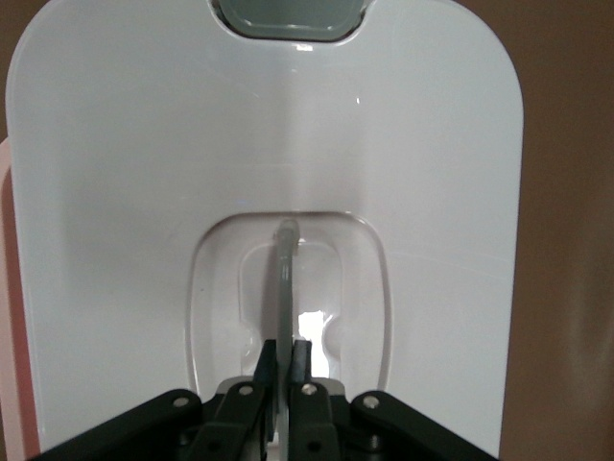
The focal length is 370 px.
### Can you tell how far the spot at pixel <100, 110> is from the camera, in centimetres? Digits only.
15.2

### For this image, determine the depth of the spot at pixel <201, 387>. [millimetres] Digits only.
177

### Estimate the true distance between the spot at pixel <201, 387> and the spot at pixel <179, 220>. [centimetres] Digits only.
8.1

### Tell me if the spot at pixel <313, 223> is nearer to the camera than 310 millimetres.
yep

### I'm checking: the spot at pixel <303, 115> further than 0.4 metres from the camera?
nope

